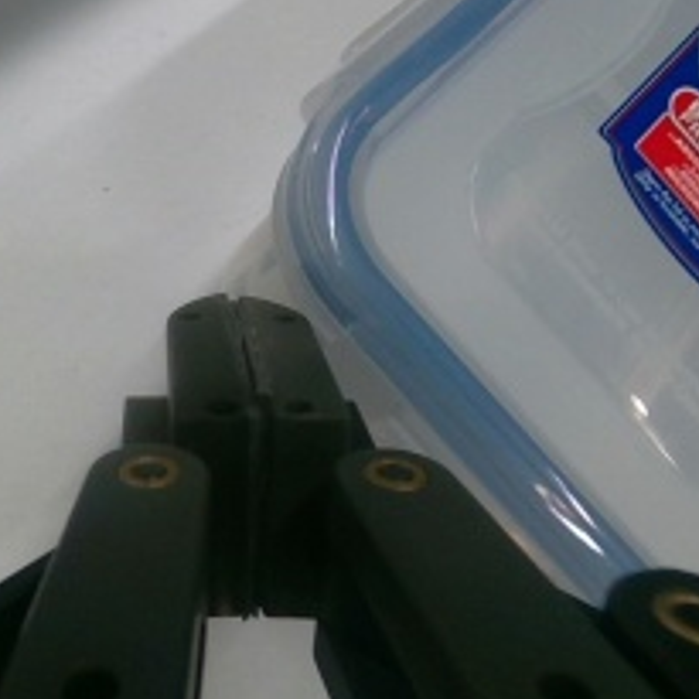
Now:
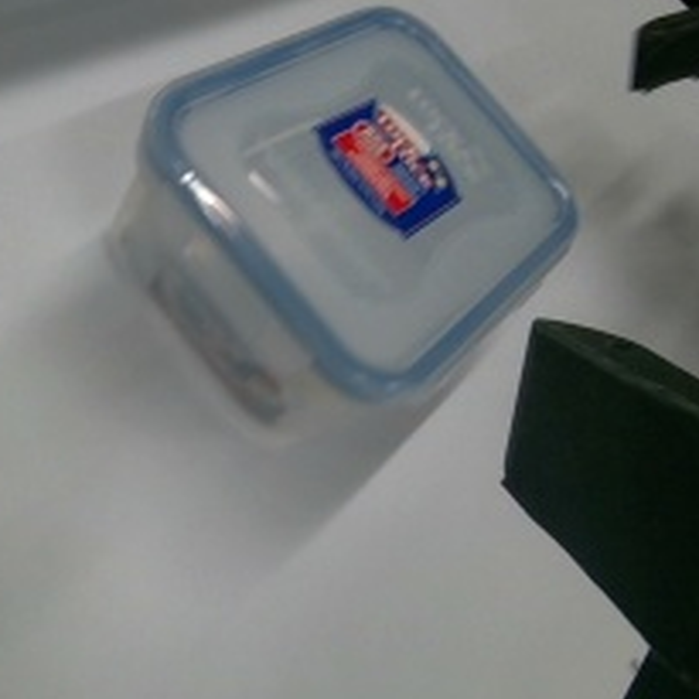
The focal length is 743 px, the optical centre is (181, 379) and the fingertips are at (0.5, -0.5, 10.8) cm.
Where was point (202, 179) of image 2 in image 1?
[414, 306]
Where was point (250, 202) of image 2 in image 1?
[508, 345]
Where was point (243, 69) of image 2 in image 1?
[460, 23]
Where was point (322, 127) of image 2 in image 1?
[615, 122]
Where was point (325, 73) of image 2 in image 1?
out of view
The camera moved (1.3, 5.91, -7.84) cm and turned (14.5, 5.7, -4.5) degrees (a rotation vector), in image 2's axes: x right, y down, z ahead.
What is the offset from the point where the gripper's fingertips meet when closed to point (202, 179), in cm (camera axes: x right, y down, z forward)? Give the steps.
Same point in image 1: (414, 306)
Lens distortion: small
With the camera's turn undone = (414, 306) rotated by (-14.5, -5.7, 4.5) degrees = (334, 510)
Parallax in y = 510 - 179 = 331 px
Pixels from centre = 510 - 379 = 131 px
Depth = (focal length * move down - pixels from centre * move ahead) / parallax = (743 * 5.91 - 131 * (-7.84)) / 331 = (4391.13 - (-1027.04)) / 331 = 5418.17 / 331 = 16.4 cm
Right of the camera = (x - centre x) * depth / focal length = (202 - 181) * 16.4 / 743 = 0.5 cm
Down from the camera = (y - centre y) * depth / focal length = (179 - 379) * 16.4 / 743 = -4.4 cm
Offset = (right, down, depth) - fingertips = (0.5, -4.4, 16.4) - (0.5, -0.5, 10.8) = (0.0, -3.9, 5.6) cm
Between the fingers? no
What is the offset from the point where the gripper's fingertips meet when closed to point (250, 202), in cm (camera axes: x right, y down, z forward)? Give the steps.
Same point in image 1: (508, 345)
Lens distortion: small
With the camera's turn undone = (508, 345) rotated by (-14.5, -5.7, 4.5) degrees = (424, 556)
Parallax in y = 556 - 202 = 354 px
Pixels from centre = 556 - 379 = 177 px
Depth = (focal length * move down - pixels from centre * move ahead) / parallax = (743 * 5.91 - 177 * (-7.84)) / 354 = (4391.13 - (-1387.68)) / 354 = 5778.81 / 354 = 16.3 cm
Right of the camera = (x - centre x) * depth / focal length = (250 - 181) * 16.3 / 743 = 1.5 cm
Down from the camera = (y - centre y) * depth / focal length = (202 - 379) * 16.3 / 743 = -3.9 cm
Offset = (right, down, depth) - fingertips = (1.5, -3.9, 16.3) - (0.5, -0.5, 10.8) = (1.0, -3.4, 5.5) cm
Between the fingers? no
